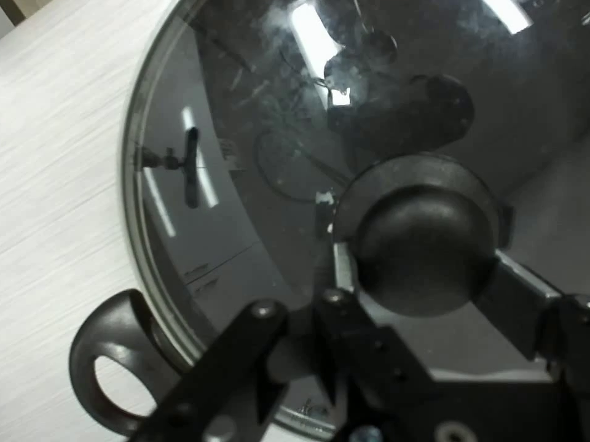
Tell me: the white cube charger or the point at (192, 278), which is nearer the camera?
White cube charger not visible.
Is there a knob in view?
Yep.
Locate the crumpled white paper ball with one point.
Can't see any crumpled white paper ball.
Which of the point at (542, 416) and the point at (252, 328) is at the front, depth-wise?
The point at (542, 416).
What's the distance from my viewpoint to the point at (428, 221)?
Approximately 14.7 centimetres.
